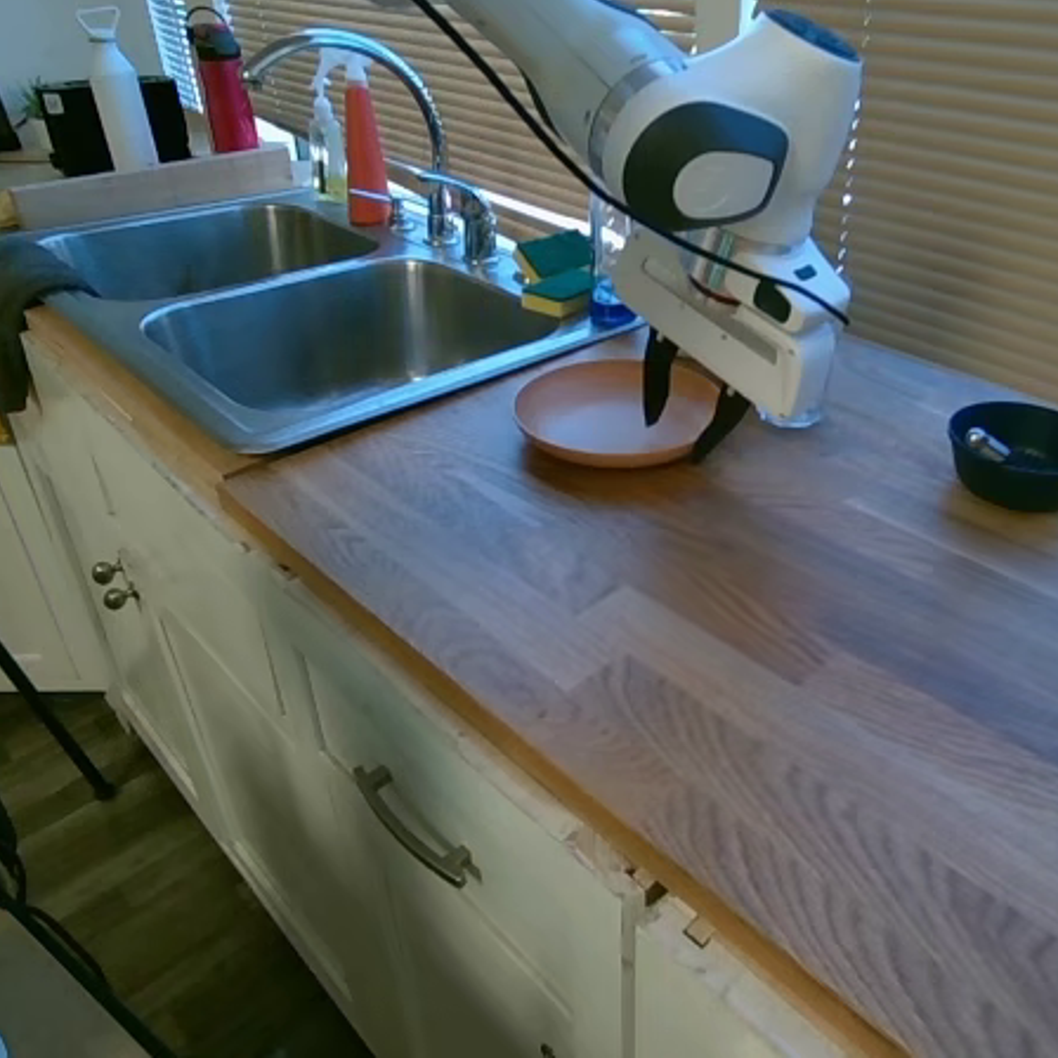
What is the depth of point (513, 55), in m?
0.579
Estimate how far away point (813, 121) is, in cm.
57.2
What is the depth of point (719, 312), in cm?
69.7
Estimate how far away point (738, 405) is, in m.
0.724
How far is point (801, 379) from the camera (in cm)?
65.6
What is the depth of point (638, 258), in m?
0.733
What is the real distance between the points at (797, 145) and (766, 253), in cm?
7.7
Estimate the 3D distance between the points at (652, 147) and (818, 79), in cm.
11.4
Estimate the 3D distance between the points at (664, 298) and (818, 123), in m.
0.194
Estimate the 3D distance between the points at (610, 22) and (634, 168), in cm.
11.6
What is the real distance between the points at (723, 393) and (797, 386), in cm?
8.2
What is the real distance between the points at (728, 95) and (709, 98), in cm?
1.5
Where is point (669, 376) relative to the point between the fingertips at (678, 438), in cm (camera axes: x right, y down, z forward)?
-0.9, -5.1, -1.8
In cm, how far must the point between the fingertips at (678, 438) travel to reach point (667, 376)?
5.6
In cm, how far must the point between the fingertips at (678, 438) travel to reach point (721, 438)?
5.6
